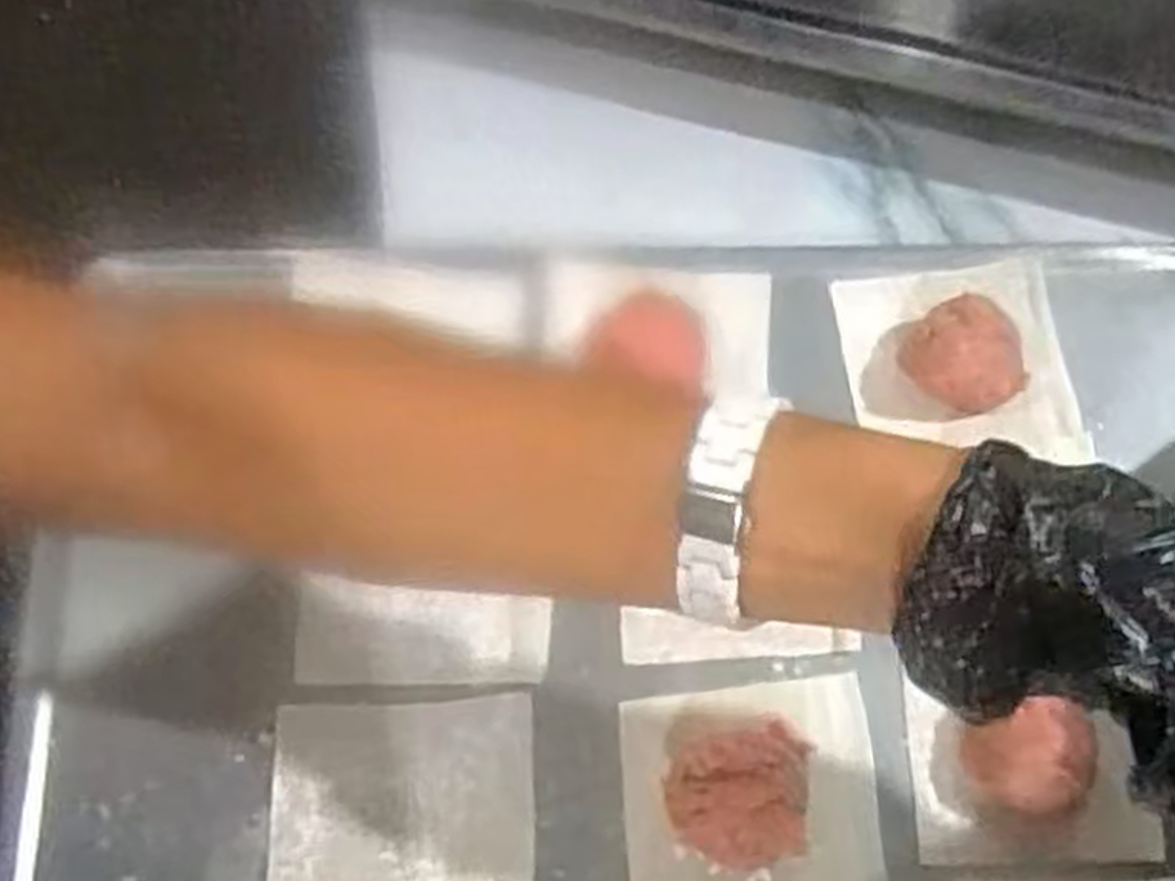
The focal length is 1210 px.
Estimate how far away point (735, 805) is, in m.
0.380
